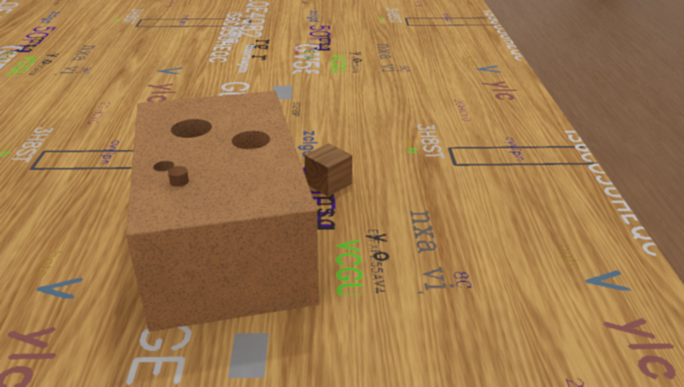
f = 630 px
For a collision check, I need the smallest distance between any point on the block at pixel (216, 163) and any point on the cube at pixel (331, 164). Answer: 1.4 cm
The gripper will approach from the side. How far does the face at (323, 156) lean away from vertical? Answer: 90 degrees
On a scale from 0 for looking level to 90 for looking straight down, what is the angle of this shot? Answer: 34 degrees
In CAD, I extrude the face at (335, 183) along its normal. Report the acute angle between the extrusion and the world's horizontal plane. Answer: 0 degrees
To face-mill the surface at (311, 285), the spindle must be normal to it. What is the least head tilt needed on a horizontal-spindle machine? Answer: 0 degrees
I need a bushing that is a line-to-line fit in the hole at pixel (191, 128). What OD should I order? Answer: 2.5 cm
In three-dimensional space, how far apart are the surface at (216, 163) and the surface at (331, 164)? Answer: 9.9 cm
